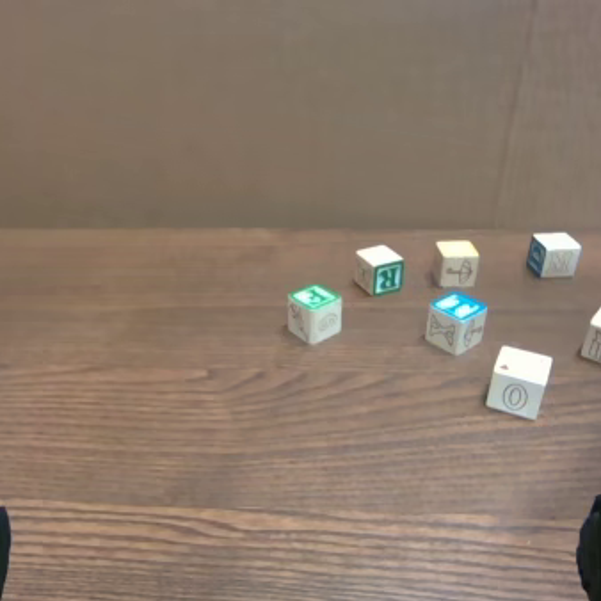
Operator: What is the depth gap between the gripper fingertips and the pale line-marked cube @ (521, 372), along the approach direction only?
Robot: 0.226 m
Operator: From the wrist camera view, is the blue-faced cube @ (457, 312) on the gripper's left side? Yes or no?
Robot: No
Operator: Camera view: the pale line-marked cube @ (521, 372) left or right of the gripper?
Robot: Right
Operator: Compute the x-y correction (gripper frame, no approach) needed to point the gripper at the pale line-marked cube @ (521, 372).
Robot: 0.149 m right; 0.107 m down
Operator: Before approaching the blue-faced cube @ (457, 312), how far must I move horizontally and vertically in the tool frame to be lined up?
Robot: 0.129 m right; 0.099 m down
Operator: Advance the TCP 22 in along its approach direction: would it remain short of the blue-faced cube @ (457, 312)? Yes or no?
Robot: No
